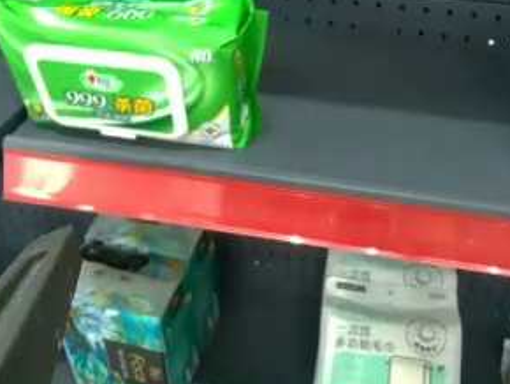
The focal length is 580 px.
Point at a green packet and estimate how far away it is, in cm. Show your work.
Position in the image: (134, 62)
Edges: (7, 60), (258, 69)
Apparent span = √((258 − 7)² + (69 − 60)²) = 251 px
Real span ≈ 17.5 cm
Distance = focal length × real span ÷ apparent span = 580 × 17.5 ÷ 251 = 40.4 cm
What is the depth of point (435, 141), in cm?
46.6
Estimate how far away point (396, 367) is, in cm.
66.9
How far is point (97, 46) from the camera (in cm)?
37.9
